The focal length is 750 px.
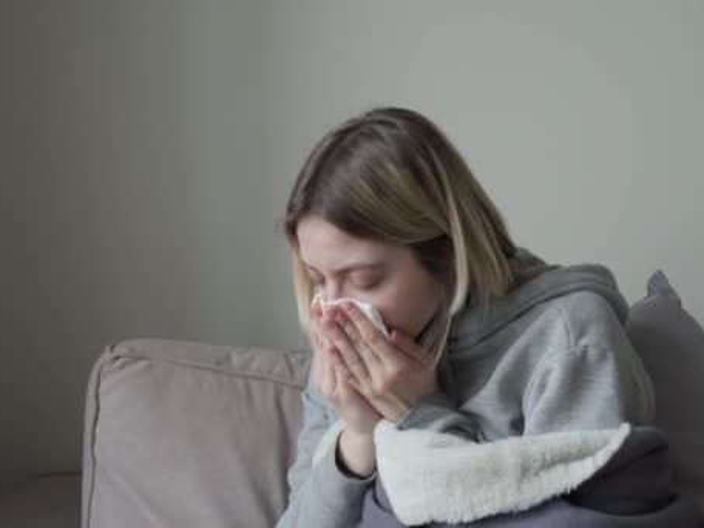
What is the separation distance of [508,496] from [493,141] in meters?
0.99

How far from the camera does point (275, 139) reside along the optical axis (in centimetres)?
165

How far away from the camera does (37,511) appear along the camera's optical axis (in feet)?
4.64

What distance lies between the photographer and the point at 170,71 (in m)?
1.63

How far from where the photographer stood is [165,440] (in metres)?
1.20

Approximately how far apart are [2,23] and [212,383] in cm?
93

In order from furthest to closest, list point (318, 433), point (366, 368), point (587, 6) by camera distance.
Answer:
point (587, 6) > point (318, 433) > point (366, 368)

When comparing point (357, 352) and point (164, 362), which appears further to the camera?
point (164, 362)

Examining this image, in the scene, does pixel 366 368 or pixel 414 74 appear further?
pixel 414 74

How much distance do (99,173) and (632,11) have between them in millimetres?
1186

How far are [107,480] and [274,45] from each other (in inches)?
37.2

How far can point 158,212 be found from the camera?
5.44 feet

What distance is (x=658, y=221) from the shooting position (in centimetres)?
160

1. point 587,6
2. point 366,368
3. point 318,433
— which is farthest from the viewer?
point 587,6

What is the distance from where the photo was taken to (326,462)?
99cm

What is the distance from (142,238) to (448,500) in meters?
1.07

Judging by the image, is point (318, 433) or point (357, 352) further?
point (318, 433)

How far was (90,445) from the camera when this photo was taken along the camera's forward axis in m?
1.25

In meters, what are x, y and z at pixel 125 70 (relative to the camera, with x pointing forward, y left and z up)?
(1.63, 0.48, 0.41)

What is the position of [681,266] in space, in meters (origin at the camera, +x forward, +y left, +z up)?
(1.61, -0.71, 0.00)

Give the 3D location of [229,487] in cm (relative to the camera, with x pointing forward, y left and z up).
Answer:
(117, 19, -34)

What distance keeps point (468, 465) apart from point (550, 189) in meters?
0.95

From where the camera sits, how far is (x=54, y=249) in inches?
65.2
